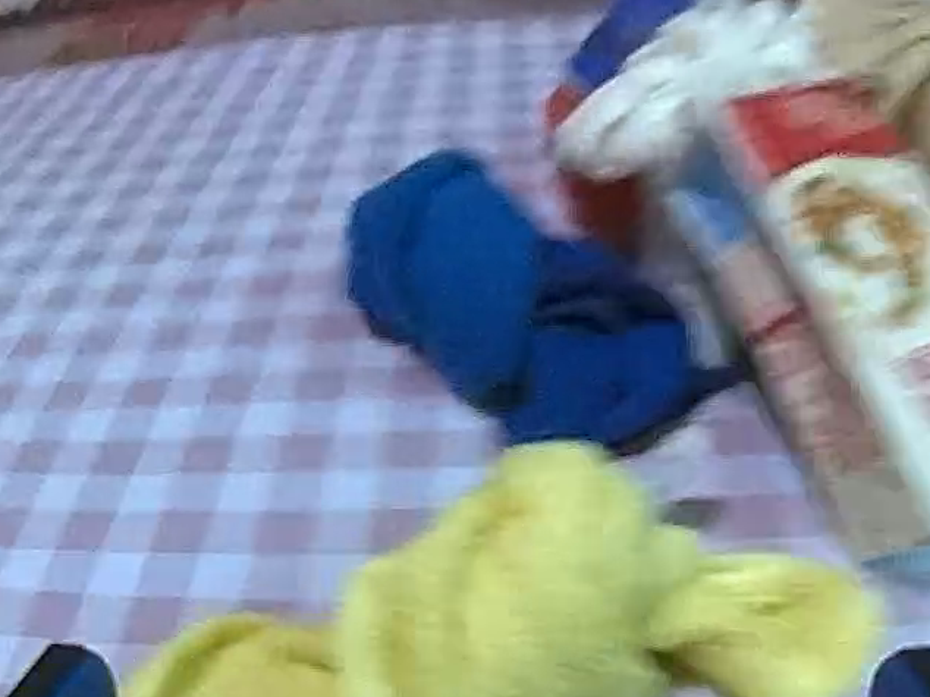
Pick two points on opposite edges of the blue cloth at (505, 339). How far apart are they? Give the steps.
True size ≈ 5.8 cm
Edge pixels: (457, 399), (587, 240)
Apparent size = √((587 - 457)² + (399 - 240)²) = 205 px
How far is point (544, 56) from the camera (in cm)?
46.7
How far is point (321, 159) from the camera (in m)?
0.389
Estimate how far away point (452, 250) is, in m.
0.234
